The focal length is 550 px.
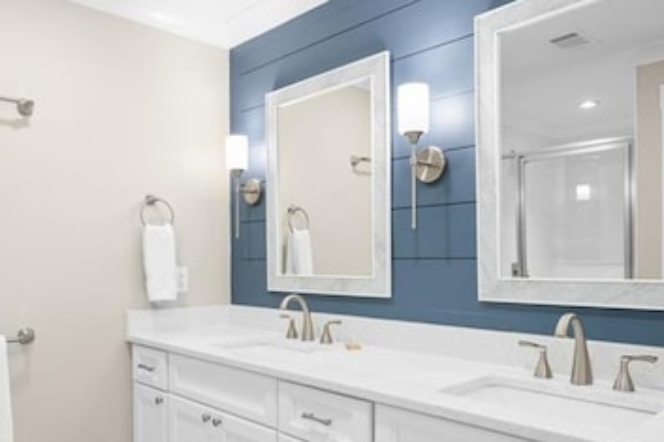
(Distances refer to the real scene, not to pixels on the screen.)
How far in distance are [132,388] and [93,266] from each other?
1.99 feet

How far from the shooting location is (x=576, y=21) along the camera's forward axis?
175 centimetres

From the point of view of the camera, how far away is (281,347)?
236cm

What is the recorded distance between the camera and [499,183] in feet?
6.20

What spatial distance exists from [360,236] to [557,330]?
0.95m

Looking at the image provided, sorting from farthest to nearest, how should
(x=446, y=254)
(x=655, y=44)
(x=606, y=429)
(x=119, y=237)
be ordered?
1. (x=119, y=237)
2. (x=446, y=254)
3. (x=655, y=44)
4. (x=606, y=429)

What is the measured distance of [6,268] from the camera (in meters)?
2.16

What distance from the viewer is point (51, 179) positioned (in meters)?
2.31

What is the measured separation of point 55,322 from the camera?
2281 mm

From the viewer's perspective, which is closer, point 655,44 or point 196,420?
point 655,44

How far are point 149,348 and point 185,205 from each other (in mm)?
757

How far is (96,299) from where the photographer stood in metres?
2.42

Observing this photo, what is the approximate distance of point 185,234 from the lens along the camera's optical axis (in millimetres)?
2768

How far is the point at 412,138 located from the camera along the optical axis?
81.2 inches

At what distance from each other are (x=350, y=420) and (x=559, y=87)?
120 cm

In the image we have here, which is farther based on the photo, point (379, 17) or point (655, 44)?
point (379, 17)

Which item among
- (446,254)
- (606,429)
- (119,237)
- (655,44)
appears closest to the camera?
(606,429)

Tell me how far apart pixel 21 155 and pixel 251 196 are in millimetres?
1065

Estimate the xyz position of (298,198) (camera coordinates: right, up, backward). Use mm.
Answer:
(-167, 103, -2639)

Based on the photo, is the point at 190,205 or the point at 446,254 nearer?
the point at 446,254

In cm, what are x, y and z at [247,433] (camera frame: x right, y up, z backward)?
(-29, -73, -184)

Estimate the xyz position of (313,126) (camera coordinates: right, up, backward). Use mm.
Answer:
(-93, 429, -2579)

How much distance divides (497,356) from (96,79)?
206cm
